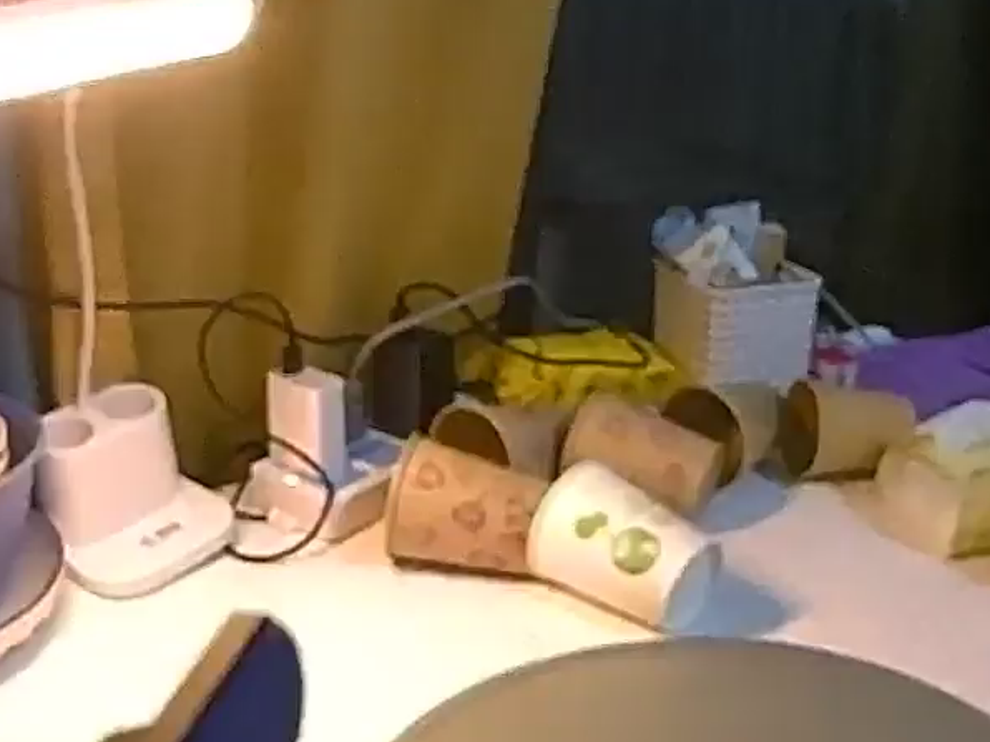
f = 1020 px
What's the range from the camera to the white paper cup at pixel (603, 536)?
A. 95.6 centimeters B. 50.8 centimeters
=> B. 50.8 centimeters
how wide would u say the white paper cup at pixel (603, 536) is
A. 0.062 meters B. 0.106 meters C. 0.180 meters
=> A. 0.062 meters
